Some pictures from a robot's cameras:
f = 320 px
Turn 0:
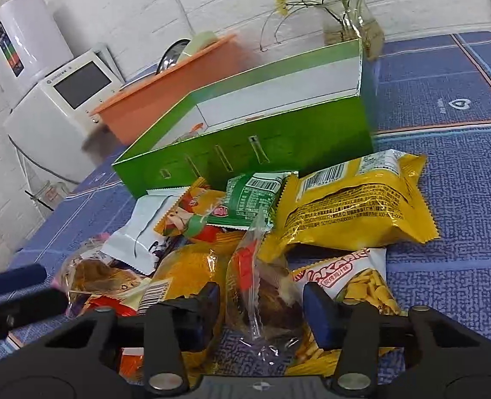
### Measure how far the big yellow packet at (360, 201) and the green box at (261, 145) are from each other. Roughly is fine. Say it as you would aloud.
Twelve centimetres

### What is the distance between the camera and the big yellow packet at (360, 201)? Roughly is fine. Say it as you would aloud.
Seventeen centimetres

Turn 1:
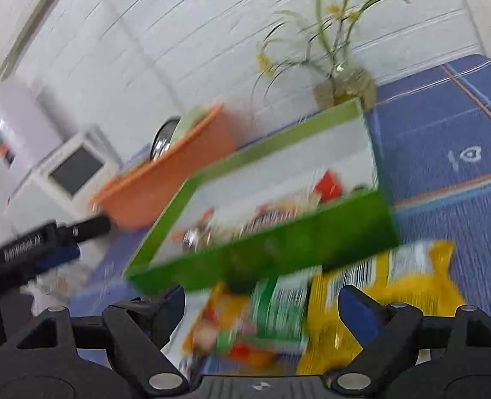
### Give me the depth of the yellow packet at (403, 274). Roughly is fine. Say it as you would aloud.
Seventeen centimetres

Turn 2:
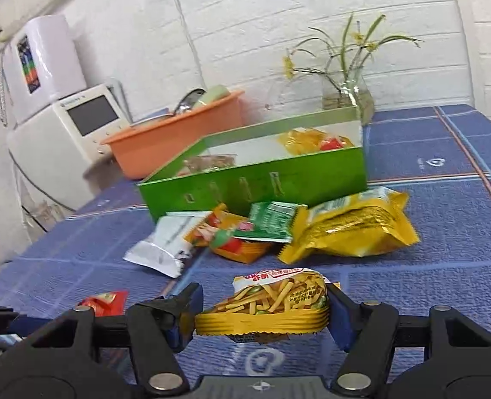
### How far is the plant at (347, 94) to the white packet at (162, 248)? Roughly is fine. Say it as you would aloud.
Forty-seven centimetres

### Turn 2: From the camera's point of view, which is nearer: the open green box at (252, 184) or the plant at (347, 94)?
The open green box

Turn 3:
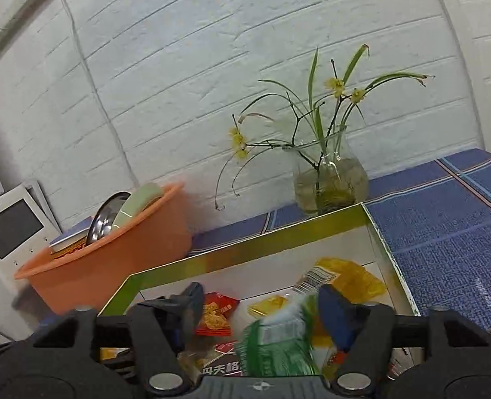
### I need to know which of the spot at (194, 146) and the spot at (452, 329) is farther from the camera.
The spot at (194, 146)

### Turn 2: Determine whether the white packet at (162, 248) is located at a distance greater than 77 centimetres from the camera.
No

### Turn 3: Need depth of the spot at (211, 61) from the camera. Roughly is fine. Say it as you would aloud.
Fifty-two centimetres

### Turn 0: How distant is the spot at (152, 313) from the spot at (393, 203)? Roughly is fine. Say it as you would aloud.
Fourteen centimetres

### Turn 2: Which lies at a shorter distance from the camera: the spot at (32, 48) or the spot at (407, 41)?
The spot at (407, 41)

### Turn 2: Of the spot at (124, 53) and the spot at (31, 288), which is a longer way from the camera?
The spot at (124, 53)

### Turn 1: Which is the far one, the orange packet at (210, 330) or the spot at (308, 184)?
The spot at (308, 184)

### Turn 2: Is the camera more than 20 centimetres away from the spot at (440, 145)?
Yes

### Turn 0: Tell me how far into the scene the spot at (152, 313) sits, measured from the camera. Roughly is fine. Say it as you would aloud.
Eight centimetres

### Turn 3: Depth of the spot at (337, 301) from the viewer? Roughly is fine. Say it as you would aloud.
Eleven centimetres

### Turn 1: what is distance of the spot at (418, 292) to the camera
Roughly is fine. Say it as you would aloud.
Fifteen centimetres

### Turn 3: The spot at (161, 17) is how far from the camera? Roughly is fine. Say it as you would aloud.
Fifty-one centimetres

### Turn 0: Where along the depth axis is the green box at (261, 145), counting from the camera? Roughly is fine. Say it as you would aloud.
Twenty-six centimetres

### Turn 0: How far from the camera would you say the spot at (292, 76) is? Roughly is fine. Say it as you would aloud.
Forty-two centimetres

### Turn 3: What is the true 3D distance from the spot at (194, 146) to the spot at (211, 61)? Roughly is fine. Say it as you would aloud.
Sixteen centimetres

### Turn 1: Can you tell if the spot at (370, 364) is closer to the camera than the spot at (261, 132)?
Yes

